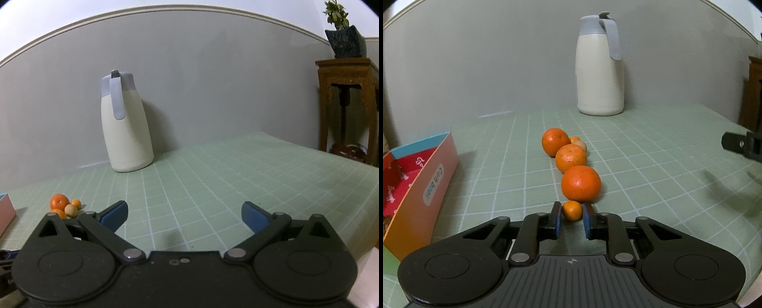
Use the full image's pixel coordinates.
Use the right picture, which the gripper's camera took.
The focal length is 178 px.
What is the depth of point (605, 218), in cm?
10.3
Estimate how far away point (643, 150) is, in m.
0.28
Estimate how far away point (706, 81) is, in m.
0.57
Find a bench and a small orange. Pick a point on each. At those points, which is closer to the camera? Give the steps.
Bench: at (655, 151), depth ~ 27.7 cm
Small orange: at (572, 210), depth ~ 15.0 cm
Comparison: 15.0 < 27.7
Closer to the camera: small orange
